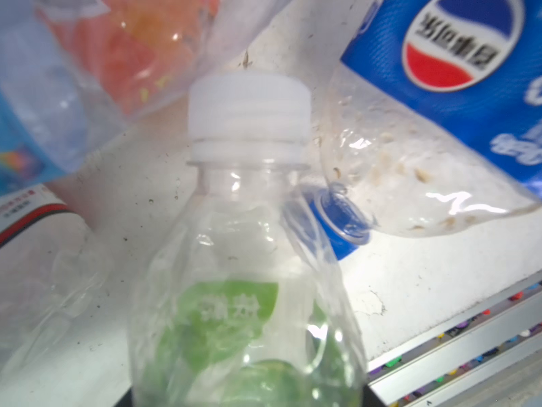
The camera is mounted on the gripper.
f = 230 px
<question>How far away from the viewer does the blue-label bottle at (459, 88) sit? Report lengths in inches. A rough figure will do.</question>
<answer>Somewhere near 3 in.</answer>
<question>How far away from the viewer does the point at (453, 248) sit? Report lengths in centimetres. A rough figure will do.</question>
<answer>Maybe 16 cm.</answer>
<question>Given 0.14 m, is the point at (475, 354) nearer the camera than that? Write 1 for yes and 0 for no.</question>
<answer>0</answer>
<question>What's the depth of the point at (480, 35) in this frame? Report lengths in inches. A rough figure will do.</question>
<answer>Somewhere near 3 in.</answer>
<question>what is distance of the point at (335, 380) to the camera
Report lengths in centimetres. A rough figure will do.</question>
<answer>Roughly 7 cm from the viewpoint.</answer>
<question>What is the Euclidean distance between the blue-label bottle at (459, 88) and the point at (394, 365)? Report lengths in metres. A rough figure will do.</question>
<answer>Close to 0.17 m.</answer>
